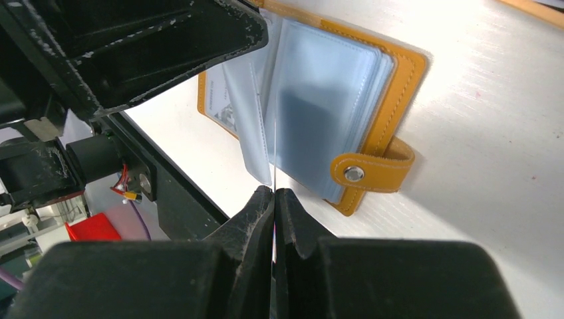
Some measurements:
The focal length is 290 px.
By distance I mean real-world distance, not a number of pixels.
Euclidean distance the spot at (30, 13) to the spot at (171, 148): 0.251m
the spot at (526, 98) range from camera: 0.108m
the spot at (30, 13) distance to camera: 0.089m
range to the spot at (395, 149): 0.147m
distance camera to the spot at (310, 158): 0.181m
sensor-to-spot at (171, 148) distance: 0.333m
